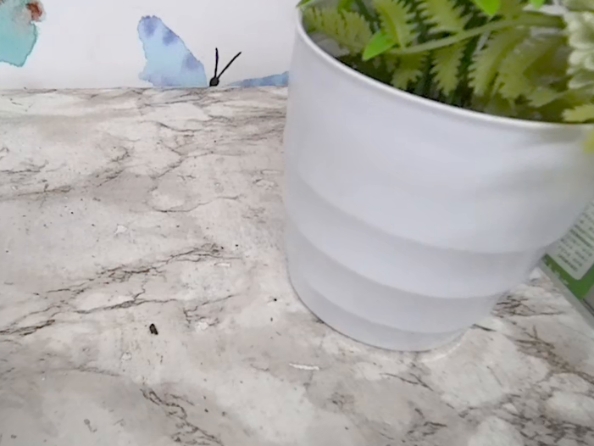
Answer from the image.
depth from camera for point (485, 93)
8.2 inches

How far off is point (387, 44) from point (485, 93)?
1.4 inches

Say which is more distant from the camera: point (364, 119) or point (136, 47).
point (136, 47)

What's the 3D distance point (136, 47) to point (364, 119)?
11.0 inches

